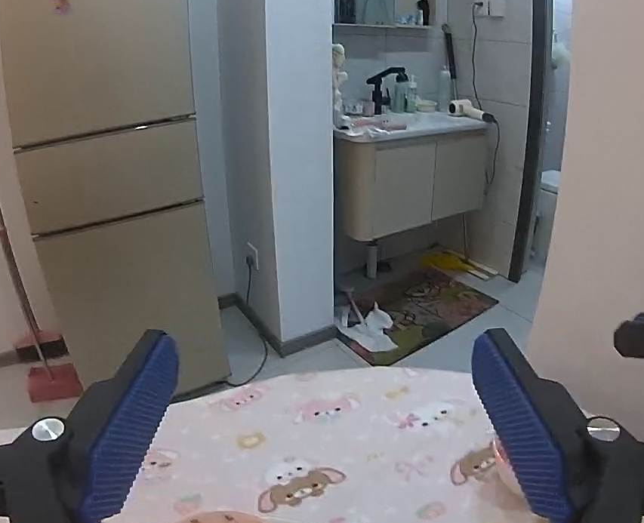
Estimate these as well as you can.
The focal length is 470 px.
Which is more close to camera, the spot at pixel [343, 319] or the spot at pixel [595, 513]? -> Between the spot at pixel [343, 319] and the spot at pixel [595, 513], the one closer to the camera is the spot at pixel [595, 513].
Which is more close to camera, the spot at pixel [513, 73] or the spot at pixel [315, 158]? -> Between the spot at pixel [513, 73] and the spot at pixel [315, 158], the one closer to the camera is the spot at pixel [315, 158].
Which is more close to camera, the spot at pixel [100, 457] or the spot at pixel [627, 287]? -> Between the spot at pixel [100, 457] and the spot at pixel [627, 287], the one closer to the camera is the spot at pixel [100, 457].
What's the camera's distance to the spot at pixel [406, 241]? -> The camera is separated from the spot at pixel [406, 241] by 2.51 m.
Give the 3D distance separating the spot at pixel [513, 73] and the spot at pixel [406, 241]. -> A string stretched from the spot at pixel [513, 73] to the spot at pixel [406, 241] would measure 1.06 m.
